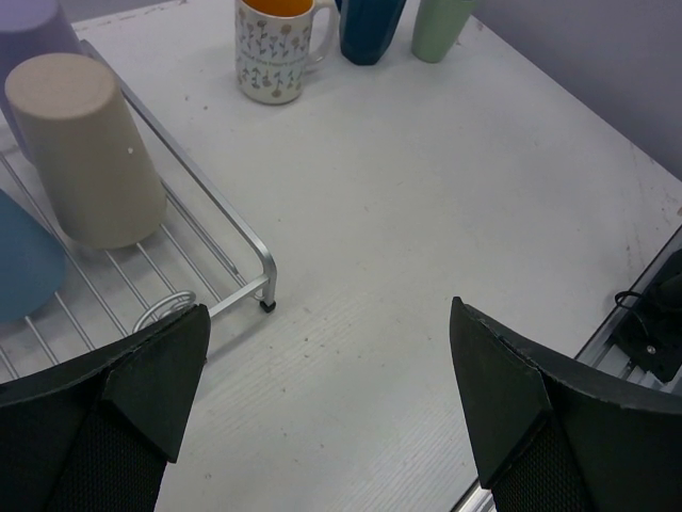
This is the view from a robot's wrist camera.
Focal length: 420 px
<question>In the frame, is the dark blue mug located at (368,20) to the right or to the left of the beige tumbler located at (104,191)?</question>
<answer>right</answer>
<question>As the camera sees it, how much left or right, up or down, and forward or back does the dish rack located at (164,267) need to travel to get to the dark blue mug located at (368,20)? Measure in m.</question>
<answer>right 0.200 m, up 0.316 m, forward 0.141 m</answer>
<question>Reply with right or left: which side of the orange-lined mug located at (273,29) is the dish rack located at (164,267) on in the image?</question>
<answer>left</answer>
